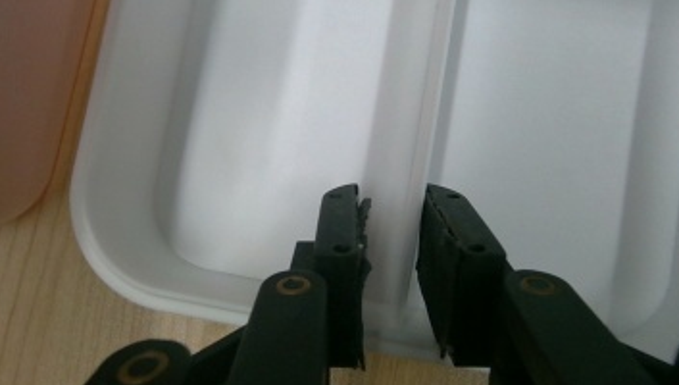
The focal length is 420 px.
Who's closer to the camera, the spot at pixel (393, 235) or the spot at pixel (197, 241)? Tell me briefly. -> Should be the spot at pixel (393, 235).
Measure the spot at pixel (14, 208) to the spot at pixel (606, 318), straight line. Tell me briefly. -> About 162 millimeters, straight-line.
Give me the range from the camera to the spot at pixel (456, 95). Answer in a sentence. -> Its depth is about 124 millimeters.
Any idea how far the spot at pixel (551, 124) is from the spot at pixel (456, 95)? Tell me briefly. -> Approximately 29 millimeters.
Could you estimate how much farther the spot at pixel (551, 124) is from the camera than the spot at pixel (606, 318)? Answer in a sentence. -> The spot at pixel (551, 124) is 20 millimeters farther back.
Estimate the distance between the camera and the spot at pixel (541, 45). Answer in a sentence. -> The camera is 124 millimeters from the spot at pixel (541, 45).
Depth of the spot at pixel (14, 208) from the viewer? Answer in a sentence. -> The spot at pixel (14, 208) sits about 119 millimeters away.
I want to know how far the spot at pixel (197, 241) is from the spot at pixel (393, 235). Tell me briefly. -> Around 60 millimeters, point to point.
